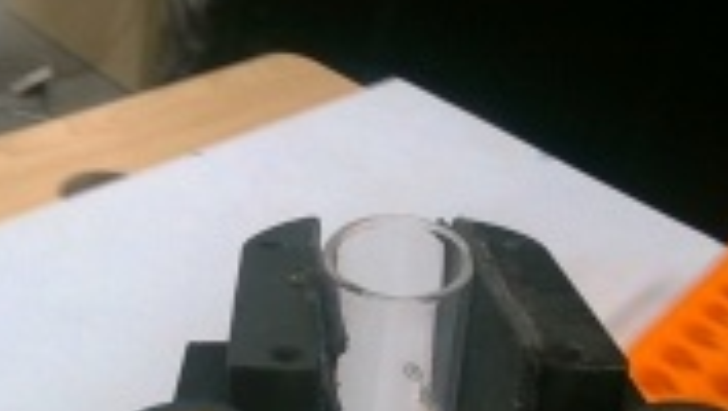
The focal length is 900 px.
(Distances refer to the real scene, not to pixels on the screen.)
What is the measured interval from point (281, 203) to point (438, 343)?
1.312 feet

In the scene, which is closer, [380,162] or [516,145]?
[380,162]

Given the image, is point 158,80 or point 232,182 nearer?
point 232,182

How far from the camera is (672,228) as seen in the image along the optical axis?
545 mm

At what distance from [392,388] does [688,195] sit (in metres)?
1.150

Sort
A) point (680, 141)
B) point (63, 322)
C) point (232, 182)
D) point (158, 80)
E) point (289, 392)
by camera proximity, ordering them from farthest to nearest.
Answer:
point (158, 80), point (680, 141), point (232, 182), point (63, 322), point (289, 392)

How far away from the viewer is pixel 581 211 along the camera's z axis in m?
0.544

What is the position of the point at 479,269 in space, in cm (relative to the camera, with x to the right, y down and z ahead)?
(1.2, 0.7, 9.6)

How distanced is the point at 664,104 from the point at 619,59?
0.085 metres

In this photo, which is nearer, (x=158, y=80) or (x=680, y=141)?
(x=680, y=141)

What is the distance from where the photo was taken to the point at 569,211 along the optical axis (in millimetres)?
541

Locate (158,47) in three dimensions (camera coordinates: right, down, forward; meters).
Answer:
(-0.443, -0.336, 1.915)

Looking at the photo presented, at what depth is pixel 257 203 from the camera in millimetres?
484

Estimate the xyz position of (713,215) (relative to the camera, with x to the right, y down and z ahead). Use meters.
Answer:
(0.433, 0.016, 1.151)

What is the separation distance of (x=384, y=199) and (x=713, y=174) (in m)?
0.753

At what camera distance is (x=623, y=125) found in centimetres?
121.6

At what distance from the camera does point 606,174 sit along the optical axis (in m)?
1.246

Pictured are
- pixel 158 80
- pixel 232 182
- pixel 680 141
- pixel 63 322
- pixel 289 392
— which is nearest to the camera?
pixel 289 392

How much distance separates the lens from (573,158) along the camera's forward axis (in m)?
1.276

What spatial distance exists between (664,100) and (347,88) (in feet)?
2.069

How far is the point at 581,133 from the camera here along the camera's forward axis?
4.133ft

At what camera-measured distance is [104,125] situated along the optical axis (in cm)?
56.1

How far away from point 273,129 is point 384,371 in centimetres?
47.6
